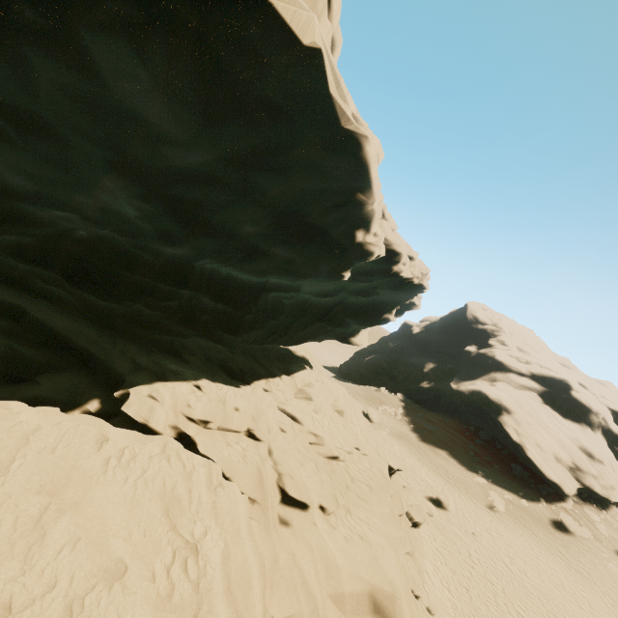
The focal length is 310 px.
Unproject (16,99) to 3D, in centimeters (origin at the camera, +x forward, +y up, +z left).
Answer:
(427, 289, 404)

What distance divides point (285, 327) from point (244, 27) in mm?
14795

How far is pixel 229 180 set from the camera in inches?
231

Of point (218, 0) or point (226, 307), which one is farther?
point (226, 307)

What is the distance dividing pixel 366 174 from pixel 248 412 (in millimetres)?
8862

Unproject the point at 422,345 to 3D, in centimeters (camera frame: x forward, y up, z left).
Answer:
(5634, -660, -2069)

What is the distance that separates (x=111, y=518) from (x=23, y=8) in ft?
19.0

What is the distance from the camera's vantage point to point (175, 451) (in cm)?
542

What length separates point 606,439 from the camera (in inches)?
1379

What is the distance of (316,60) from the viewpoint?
3.99 metres

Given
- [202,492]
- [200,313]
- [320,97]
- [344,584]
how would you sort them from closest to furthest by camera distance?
[320,97] → [202,492] → [344,584] → [200,313]

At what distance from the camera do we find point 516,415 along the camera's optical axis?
33.8 metres

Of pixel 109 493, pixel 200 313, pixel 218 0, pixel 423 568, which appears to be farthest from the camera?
pixel 423 568

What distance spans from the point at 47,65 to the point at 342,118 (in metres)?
3.92

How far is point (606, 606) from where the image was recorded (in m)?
18.7

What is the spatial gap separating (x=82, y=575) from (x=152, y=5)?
5647 millimetres

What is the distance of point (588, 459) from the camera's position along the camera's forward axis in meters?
30.7

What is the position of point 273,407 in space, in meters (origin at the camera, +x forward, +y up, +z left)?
(12.66, -4.06, 1.44)

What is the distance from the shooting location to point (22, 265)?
1052cm

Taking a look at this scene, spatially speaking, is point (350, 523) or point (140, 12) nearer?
point (140, 12)

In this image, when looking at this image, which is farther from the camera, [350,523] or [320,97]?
[350,523]

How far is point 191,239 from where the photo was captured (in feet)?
24.3

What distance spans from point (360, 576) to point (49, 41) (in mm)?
10385
